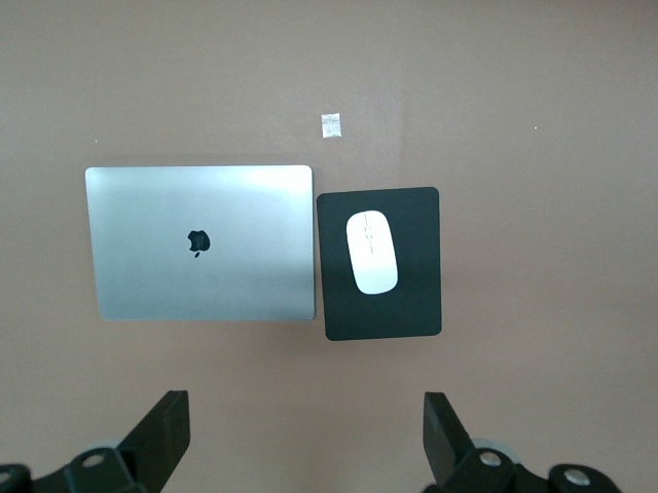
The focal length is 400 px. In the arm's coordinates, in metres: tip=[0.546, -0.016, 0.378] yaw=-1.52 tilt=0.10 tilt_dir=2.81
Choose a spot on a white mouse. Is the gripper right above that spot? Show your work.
White mouse: pixel (368, 231)
Going straight down, the gripper lands at: (335, 246)
Offset right in the picture ≈ 0.045 m
Offset up in the picture ≈ 0.020 m
Picture right, in the arm's axes = (cos(yaw), sin(yaw)) = (cos(-1.52), sin(-1.52)) = (0.051, -0.999)
Picture up, in the arm's axes = (-sin(yaw), cos(yaw)) = (0.999, 0.051)
Move = offset right × picture right + offset up × picture up = 0.045 × (0.051, -0.999) + 0.020 × (0.999, 0.051) = (0.022, -0.044) m
Goal = tip + move = (0.546, -0.016) + (0.022, -0.044) = (0.568, -0.060) m
Distance to move = √(0.022² + (-0.044)²) = 0.049 m
Lined up (within 0.02 m)? 0.049 ≥ 0.02, so no
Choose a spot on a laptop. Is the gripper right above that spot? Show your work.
Laptop: pixel (195, 241)
Going straight down, the gripper lands at: (335, 246)
Offset right in the picture ≈ -0.185 m
Offset up in the picture ≈ 0.011 m
Picture right, in the arm's axes = (cos(yaw), sin(yaw)) = (cos(-1.52), sin(-1.52)) = (0.051, -0.999)
Picture up, in the arm's axes = (-sin(yaw), cos(yaw)) = (0.999, 0.051)
Move = offset right × picture right + offset up × picture up = -0.185 × (0.051, -0.999) + 0.011 × (0.999, 0.051) = (0.002, 0.185) m
Goal = tip + move = (0.546, -0.016) + (0.002, 0.185) = (0.548, 0.169) m
Distance to move = √(0.002² + 0.185²) = 0.185 m
Lined up (within 0.02 m)? 0.185 ≥ 0.02, so no
